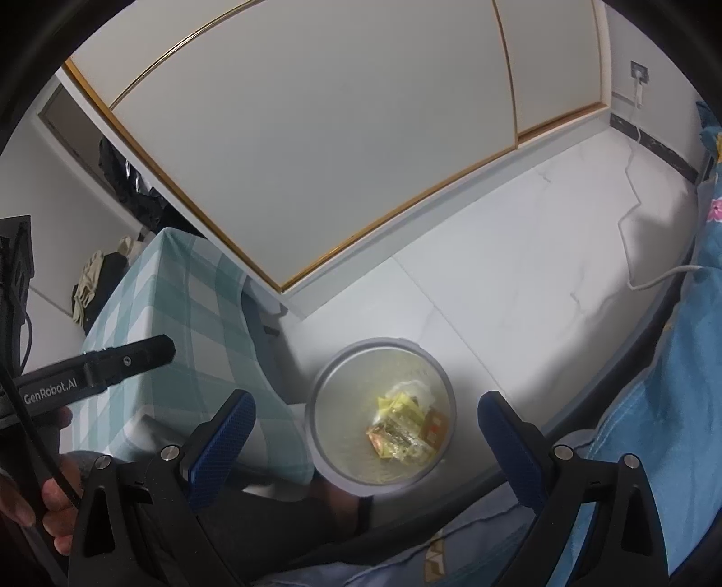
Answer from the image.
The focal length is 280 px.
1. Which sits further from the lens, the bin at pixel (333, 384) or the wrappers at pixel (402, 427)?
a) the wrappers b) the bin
a) the wrappers
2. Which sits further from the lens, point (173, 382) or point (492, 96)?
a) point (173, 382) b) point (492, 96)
b) point (492, 96)
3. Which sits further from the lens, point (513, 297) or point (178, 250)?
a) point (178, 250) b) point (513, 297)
b) point (513, 297)
